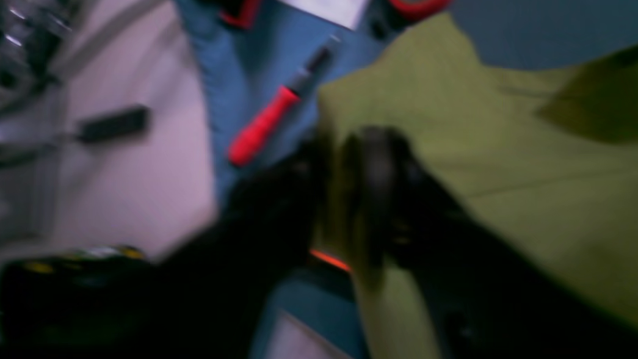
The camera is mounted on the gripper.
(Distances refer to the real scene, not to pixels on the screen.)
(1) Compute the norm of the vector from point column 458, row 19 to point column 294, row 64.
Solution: Looks like 131 mm.
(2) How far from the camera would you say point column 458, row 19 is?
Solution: 209 mm from the camera.
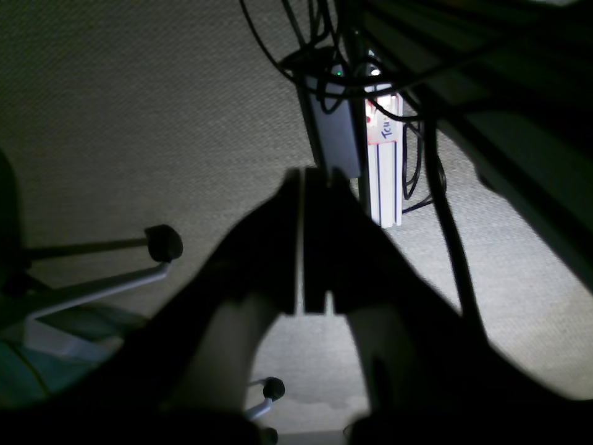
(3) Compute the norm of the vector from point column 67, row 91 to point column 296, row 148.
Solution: Looks like 433 mm.
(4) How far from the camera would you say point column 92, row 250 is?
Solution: 856 mm from the camera.
